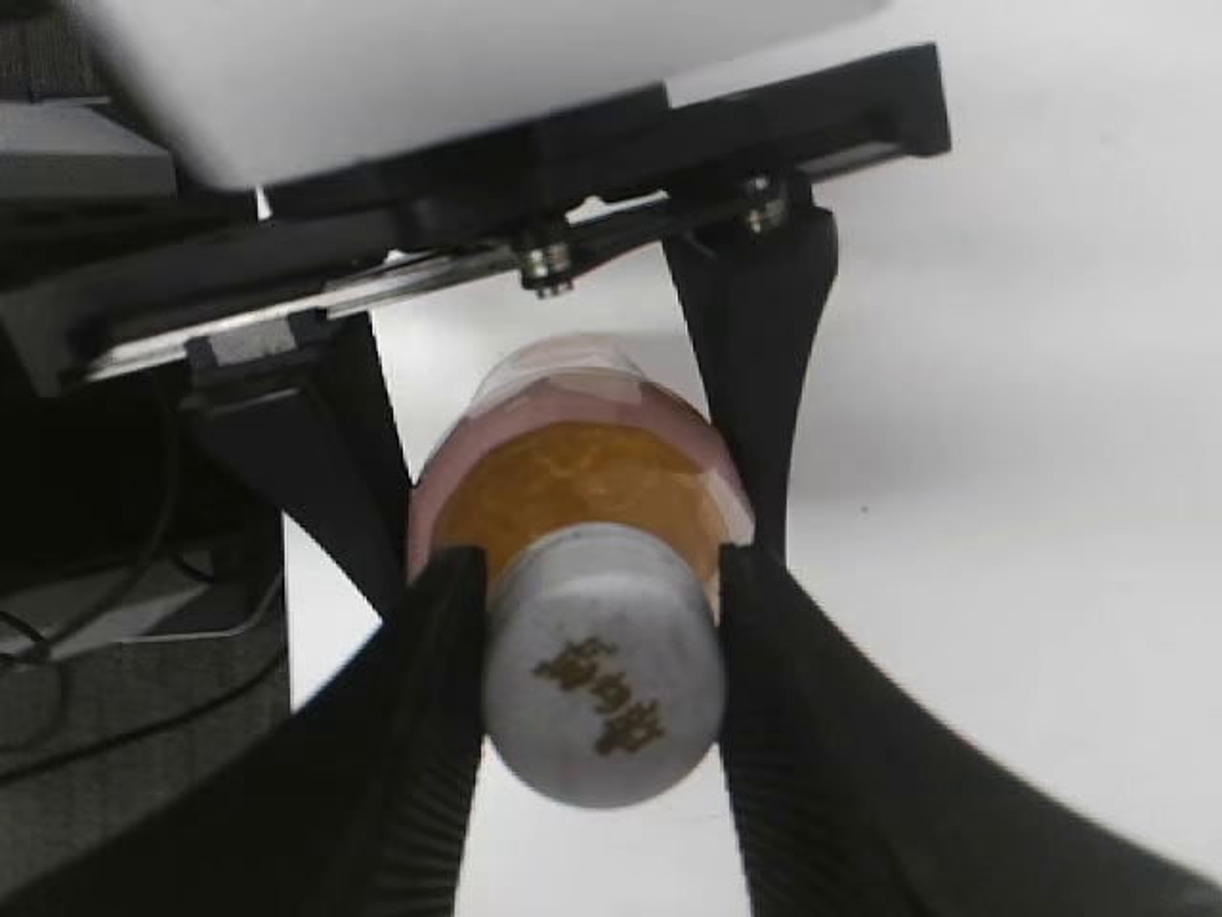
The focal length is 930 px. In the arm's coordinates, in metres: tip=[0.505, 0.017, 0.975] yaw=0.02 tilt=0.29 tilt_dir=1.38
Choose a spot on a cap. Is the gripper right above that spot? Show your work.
Cap: at (602, 694)
Spot straight below the gripper: (606, 619)
Offset right in the picture ~ -0.002 m
Offset up in the picture ~ -0.003 m
Picture right, in the arm's axes = (cos(yaw), sin(yaw)) = (cos(0.02), sin(0.02)) = (1.000, 0.020)
Picture up, in the arm's axes = (-sin(yaw), cos(yaw)) = (-0.020, 1.000)
Move = offset right * picture right + offset up * picture up = -0.002 * (1.000, 0.020) + (-0.003) * (-0.020, 1.000) = (-0.002, -0.003) m
Target = tip + move = (0.505, 0.017) + (-0.002, -0.003) = (0.503, 0.014) m
Distance to move = sqrt((-0.002)**2 + (-0.003)**2) = 0.004 m
Lined up (within 0.02 m)? 0.004 < 0.02, so yes
